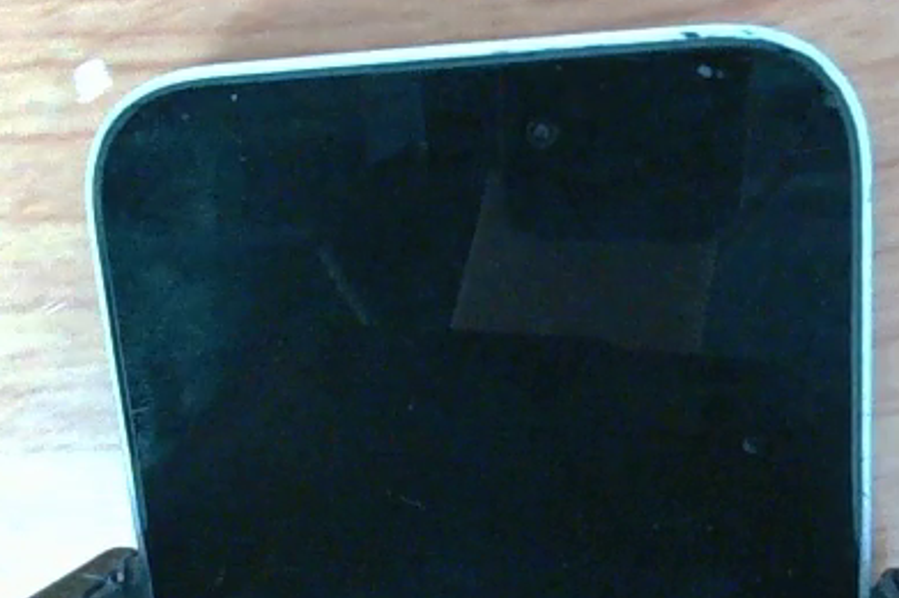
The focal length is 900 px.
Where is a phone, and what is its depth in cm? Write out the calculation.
Location: (490, 336)
Opposite edges: (129, 443), (867, 435)
Size in pixels = sqrt((867 - 129)^2 + (443 - 435)^2) = 738 px
Physical size: about 7.0 cm
Depth = focal length * physical size / size in pixels = 900 * 7.0 / 738 = 8.5 cm
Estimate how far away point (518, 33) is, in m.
0.09
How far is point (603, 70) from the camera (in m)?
0.08
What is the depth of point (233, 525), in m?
0.09
